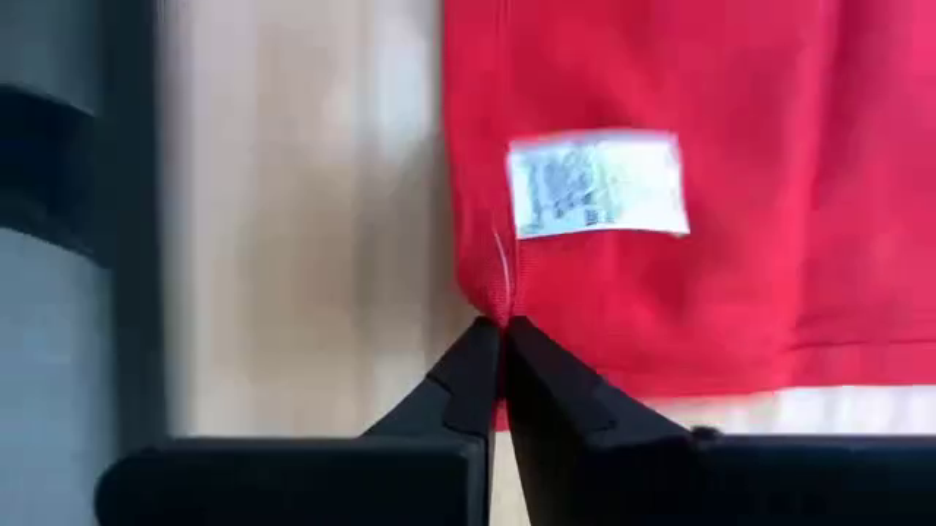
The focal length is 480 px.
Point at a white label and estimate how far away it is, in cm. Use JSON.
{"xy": [595, 181], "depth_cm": 12.7}
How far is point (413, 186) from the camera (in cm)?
12.7
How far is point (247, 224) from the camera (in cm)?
12.3
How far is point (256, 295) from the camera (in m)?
0.13
